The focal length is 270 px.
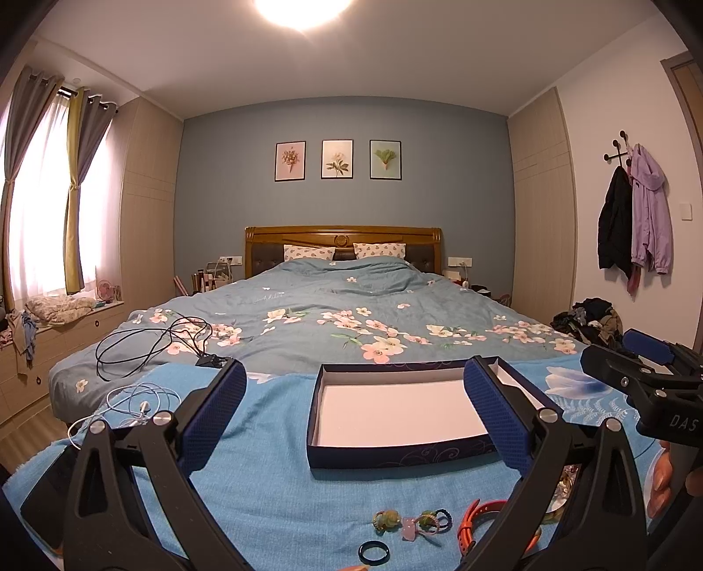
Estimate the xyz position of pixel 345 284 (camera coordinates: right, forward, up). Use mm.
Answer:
(-55, 1627, -7)

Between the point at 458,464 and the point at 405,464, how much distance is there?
57 millimetres

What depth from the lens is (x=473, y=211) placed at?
239.2 centimetres

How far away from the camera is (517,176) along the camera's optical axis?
7.414 ft

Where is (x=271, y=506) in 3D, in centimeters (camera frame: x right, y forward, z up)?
(-7.0, 16.2, -18.8)

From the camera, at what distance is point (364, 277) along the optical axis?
75.76 inches

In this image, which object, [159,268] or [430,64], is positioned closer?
[430,64]

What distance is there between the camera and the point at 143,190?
184.1 cm

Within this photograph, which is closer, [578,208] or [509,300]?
[578,208]

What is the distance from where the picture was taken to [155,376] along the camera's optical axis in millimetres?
340

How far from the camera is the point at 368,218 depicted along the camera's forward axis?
2.409 meters

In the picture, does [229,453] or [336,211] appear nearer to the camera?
[229,453]

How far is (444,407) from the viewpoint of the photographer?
32.3 cm

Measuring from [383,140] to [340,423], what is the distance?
2538mm

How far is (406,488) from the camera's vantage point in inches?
7.57

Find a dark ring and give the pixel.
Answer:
(373, 552)

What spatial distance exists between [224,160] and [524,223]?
3.063 meters

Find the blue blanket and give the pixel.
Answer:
[263, 483]

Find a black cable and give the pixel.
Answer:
(149, 347)

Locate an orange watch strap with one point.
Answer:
(468, 523)

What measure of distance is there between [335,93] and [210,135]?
1379 mm
